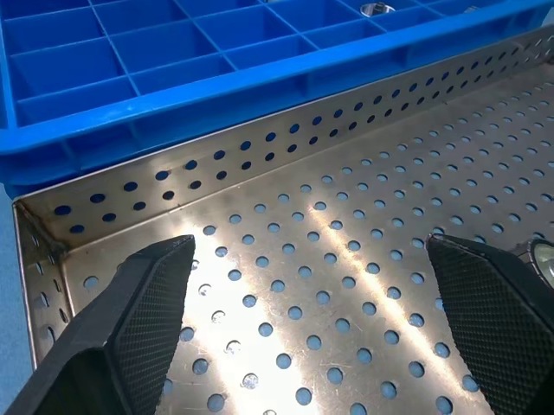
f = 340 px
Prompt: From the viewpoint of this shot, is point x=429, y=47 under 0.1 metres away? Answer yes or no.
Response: no

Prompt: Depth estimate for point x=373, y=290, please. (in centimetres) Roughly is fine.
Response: 18 centimetres

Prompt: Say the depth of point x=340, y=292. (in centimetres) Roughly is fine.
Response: 18 centimetres

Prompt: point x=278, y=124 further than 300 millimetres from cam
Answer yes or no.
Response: no

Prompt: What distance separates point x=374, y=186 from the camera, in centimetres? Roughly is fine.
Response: 22 centimetres

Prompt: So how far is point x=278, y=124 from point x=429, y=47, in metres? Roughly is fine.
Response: 0.13 metres

